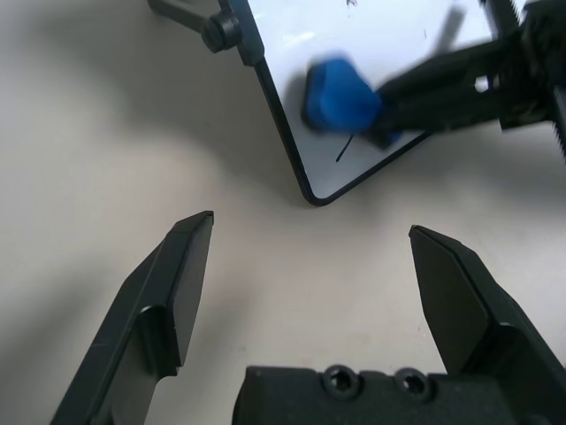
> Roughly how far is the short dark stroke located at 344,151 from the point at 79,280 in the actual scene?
16.2 cm
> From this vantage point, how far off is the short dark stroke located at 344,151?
19.9 cm
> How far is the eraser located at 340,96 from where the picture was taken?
17.7 cm
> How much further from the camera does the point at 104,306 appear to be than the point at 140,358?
11.0 cm
